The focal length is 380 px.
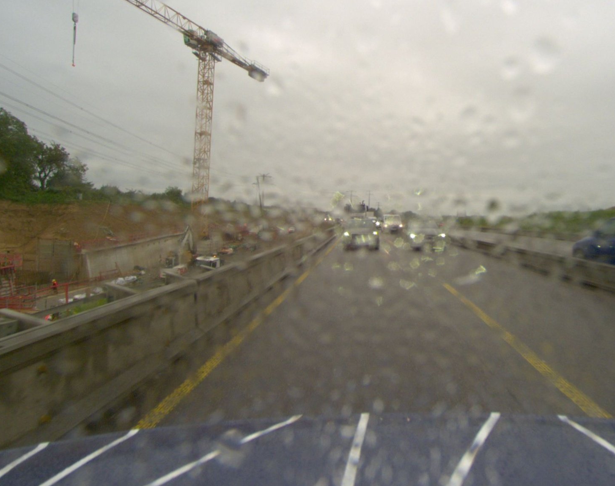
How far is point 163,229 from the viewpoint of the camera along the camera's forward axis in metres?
70.5

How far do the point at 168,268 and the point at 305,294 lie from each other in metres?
40.2

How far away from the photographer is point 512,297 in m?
7.10

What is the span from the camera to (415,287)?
8.57 meters

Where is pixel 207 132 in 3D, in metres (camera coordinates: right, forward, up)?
(-13.78, 58.09, 16.11)

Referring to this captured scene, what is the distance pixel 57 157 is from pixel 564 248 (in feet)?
292

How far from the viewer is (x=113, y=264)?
57.9 m

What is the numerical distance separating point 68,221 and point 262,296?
6356cm

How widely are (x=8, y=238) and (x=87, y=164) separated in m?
28.7

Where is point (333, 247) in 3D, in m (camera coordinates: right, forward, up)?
(1.67, 21.21, -0.22)

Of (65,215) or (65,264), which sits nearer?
(65,264)

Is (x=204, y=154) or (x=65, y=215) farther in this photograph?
(x=65, y=215)

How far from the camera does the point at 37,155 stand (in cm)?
8051

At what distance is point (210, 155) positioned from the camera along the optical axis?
59.5 meters

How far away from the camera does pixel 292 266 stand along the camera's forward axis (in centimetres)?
1136

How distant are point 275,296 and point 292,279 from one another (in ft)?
7.51

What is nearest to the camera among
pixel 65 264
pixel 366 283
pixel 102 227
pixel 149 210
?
pixel 366 283

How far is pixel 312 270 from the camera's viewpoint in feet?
40.7

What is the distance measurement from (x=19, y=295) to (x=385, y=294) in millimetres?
43337

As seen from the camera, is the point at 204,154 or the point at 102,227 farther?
the point at 102,227

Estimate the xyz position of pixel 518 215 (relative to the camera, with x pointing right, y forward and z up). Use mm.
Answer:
(29521, 49133, 3650)

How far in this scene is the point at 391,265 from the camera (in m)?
12.6

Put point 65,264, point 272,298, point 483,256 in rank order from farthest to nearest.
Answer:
point 65,264
point 483,256
point 272,298
